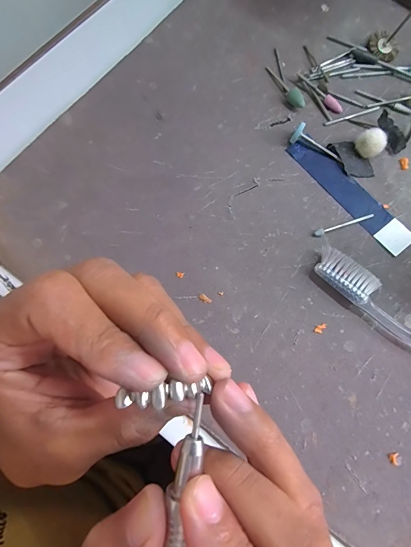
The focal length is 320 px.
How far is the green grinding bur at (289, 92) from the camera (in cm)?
23.8
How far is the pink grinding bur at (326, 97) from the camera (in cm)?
23.9
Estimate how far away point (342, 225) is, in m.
0.210
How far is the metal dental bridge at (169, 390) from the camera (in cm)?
10.4
